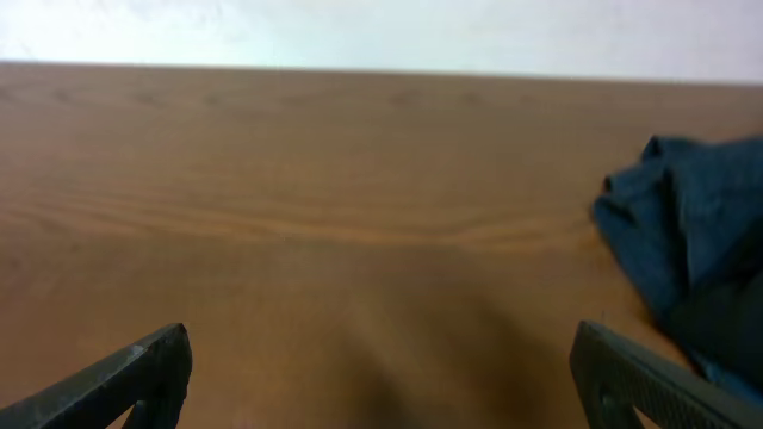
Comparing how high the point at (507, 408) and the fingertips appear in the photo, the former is lower.
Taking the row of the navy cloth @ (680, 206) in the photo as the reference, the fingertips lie below it.
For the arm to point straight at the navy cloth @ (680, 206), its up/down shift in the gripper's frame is 3.3 cm down.
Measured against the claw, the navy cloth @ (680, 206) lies right.
